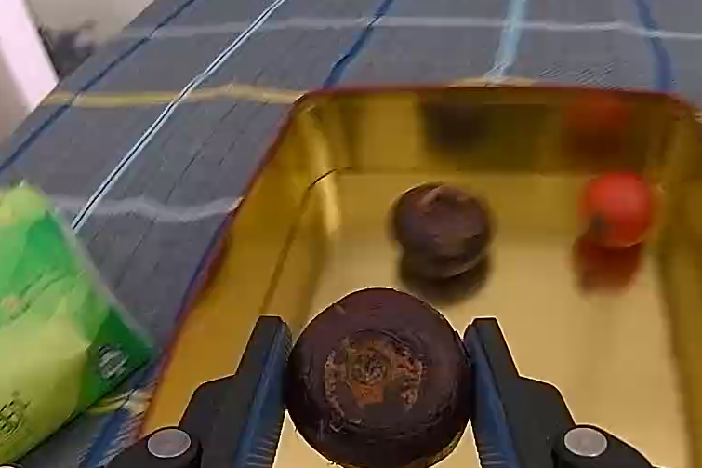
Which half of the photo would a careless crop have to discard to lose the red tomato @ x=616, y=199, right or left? right
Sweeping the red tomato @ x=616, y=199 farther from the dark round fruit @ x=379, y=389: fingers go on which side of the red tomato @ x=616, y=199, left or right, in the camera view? left
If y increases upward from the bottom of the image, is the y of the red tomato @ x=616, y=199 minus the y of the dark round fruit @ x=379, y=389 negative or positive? positive
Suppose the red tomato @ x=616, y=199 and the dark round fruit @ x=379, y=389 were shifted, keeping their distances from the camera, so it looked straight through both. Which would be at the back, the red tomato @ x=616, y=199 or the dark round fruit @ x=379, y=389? the red tomato
